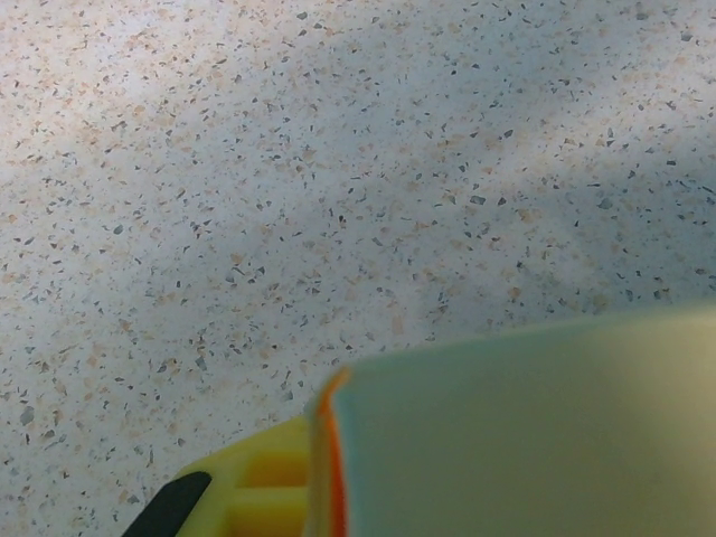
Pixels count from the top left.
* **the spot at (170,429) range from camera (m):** 0.13
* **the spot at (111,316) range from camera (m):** 0.14
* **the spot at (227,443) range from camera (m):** 0.12
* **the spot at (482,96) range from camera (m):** 0.16
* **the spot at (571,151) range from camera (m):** 0.15
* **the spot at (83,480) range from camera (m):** 0.12
